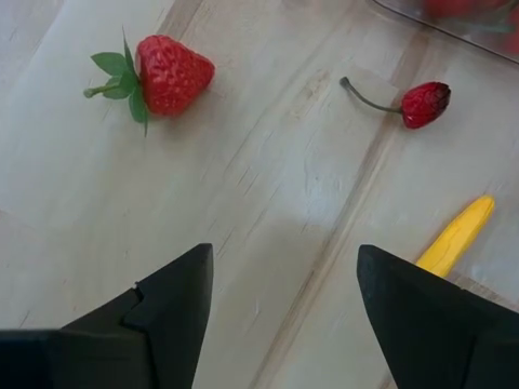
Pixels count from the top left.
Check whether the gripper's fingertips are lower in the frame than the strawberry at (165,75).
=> Yes.
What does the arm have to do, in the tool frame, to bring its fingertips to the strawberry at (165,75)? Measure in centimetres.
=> It's 4.5cm left, 5.4cm up and 5.0cm forward.
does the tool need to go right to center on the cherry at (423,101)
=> yes
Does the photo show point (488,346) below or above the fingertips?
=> In the photo, point (488,346) is below the fingertips.
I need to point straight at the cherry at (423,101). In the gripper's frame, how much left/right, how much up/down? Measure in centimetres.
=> Shift 6.5cm right and 4.3cm up.
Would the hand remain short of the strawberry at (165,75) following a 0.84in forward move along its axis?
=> yes
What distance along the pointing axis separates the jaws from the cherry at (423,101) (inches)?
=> That'd be 2.6in.
